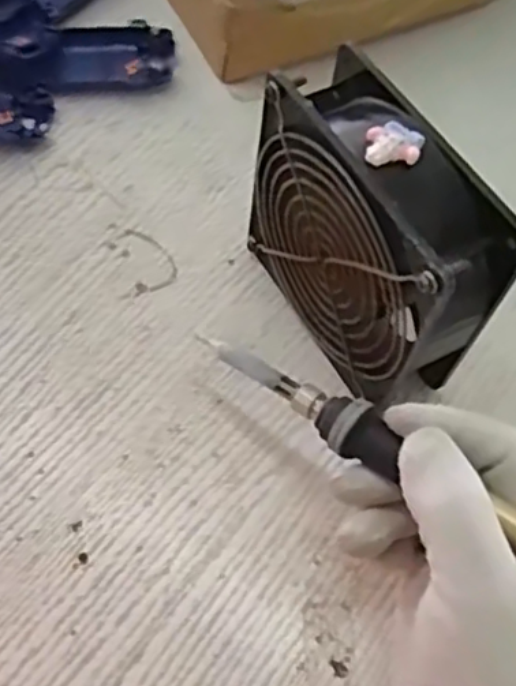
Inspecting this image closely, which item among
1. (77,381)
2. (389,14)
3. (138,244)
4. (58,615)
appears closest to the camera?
(58,615)

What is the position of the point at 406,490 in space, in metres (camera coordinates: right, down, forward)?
(0.049, 0.051, 0.279)

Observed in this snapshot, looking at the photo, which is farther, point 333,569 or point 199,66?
point 199,66

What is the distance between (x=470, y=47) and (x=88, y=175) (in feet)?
0.845

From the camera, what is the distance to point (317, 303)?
14.83 inches

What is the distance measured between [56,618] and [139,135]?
10.83 inches

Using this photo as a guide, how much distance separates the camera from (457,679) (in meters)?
0.266

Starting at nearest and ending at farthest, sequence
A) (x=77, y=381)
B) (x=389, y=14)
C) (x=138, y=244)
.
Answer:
(x=77, y=381) < (x=138, y=244) < (x=389, y=14)

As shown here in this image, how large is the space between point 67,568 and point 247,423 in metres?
0.107

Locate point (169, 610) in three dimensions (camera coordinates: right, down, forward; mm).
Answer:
(-38, 114, 329)

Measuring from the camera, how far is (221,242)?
42.8cm

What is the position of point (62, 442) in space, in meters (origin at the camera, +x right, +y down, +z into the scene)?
(-0.093, 0.047, 0.361)

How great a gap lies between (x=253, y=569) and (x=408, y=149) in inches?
7.26

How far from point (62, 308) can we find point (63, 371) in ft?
0.119

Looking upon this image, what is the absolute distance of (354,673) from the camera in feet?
1.069

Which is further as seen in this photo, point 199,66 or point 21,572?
point 199,66

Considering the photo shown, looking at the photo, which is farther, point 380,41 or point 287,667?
point 380,41

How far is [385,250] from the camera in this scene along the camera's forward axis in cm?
30.4

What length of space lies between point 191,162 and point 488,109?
18.3 centimetres

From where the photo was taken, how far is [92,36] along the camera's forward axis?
47.7 cm

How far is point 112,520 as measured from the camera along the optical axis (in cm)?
34.6

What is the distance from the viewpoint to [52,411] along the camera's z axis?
0.368m

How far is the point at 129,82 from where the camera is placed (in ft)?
1.549
